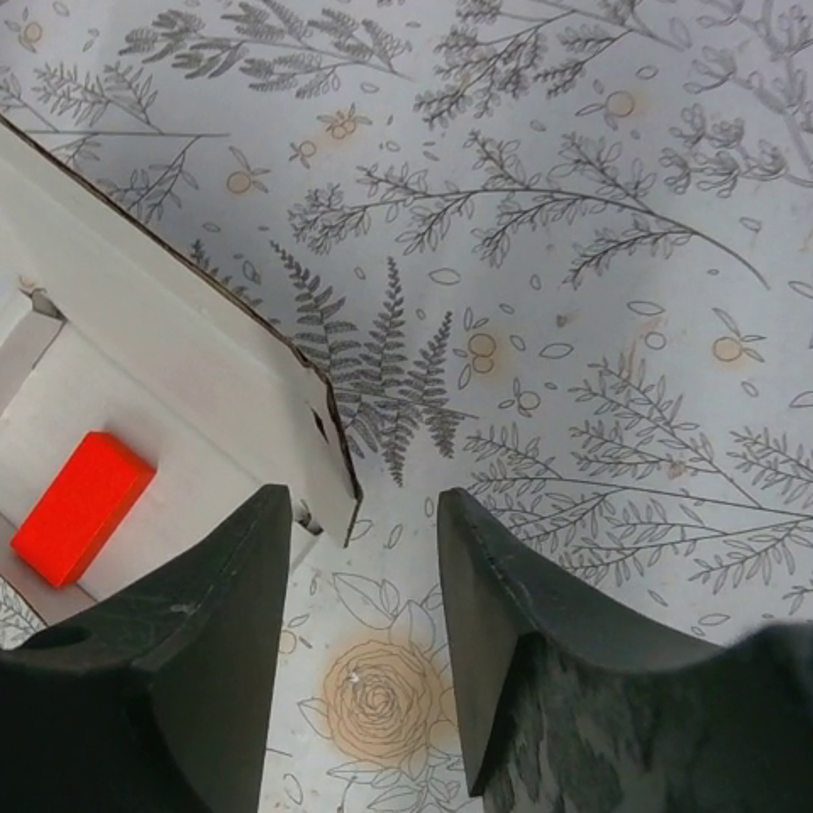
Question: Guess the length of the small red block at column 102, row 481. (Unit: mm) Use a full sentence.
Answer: At full length, the small red block at column 102, row 481 measures close to 53 millimetres.

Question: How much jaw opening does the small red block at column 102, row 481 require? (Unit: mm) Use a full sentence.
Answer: The small red block at column 102, row 481 is roughly 27 millimetres across.

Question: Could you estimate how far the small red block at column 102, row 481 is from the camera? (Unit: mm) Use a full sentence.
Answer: From the viewpoint of this photo, the small red block at column 102, row 481 is 251 millimetres away.

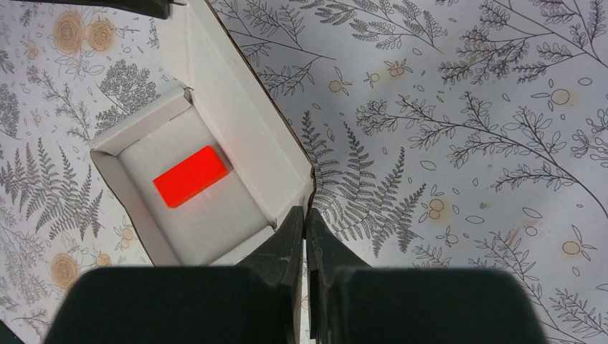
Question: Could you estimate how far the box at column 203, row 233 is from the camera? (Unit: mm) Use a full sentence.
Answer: From the viewpoint of this photo, the box at column 203, row 233 is 245 millimetres away.

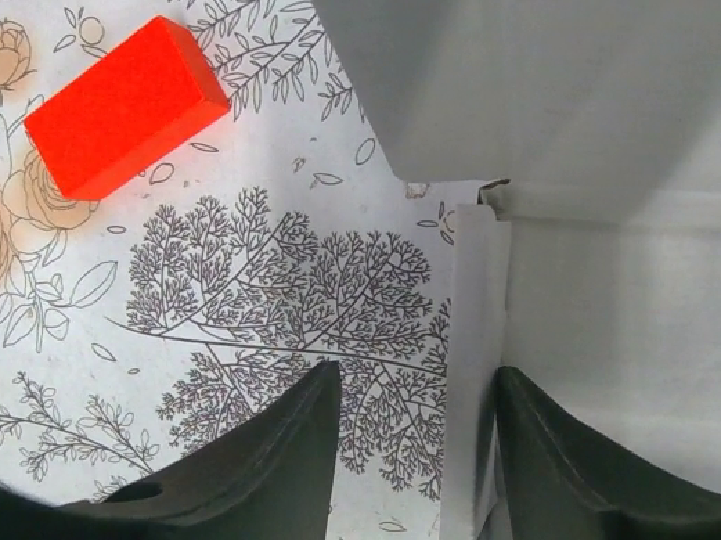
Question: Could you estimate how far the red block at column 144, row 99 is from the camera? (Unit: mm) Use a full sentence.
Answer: From the viewpoint of this photo, the red block at column 144, row 99 is 150 millimetres away.

